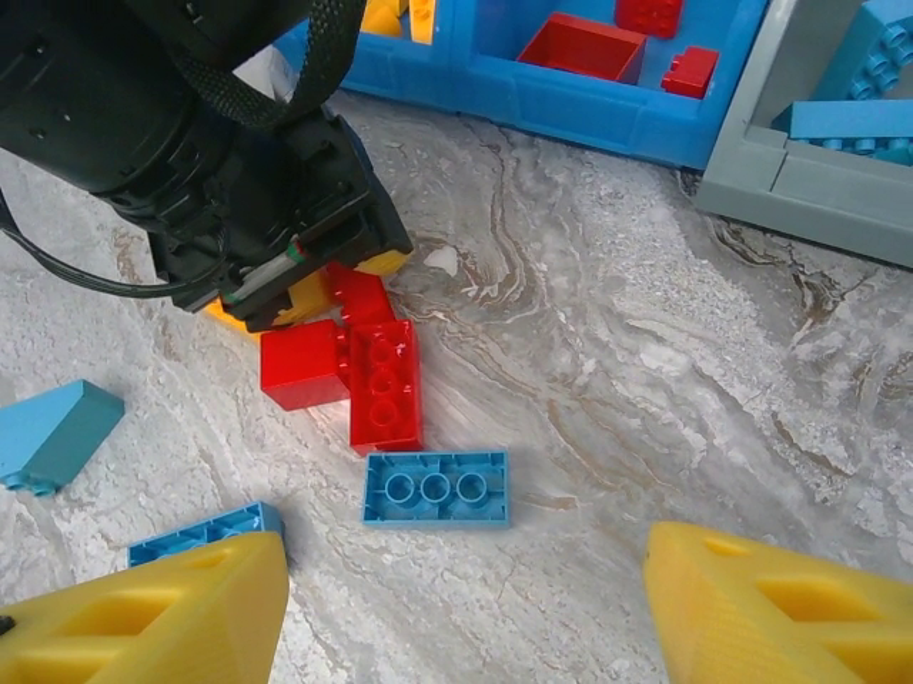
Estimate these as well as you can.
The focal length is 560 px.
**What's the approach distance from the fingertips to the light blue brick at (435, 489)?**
12.6 cm.

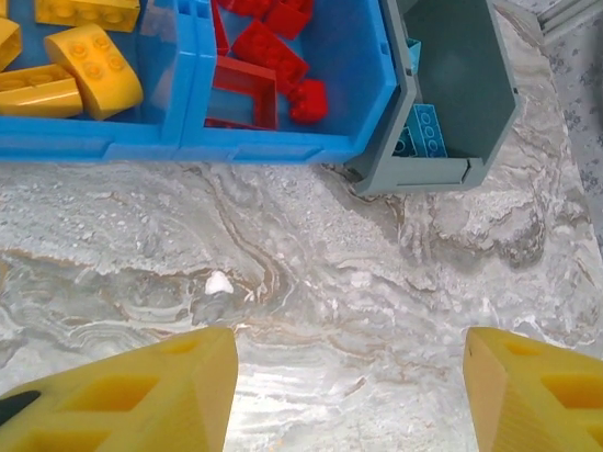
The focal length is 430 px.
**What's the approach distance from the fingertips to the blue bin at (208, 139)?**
21.2 cm.

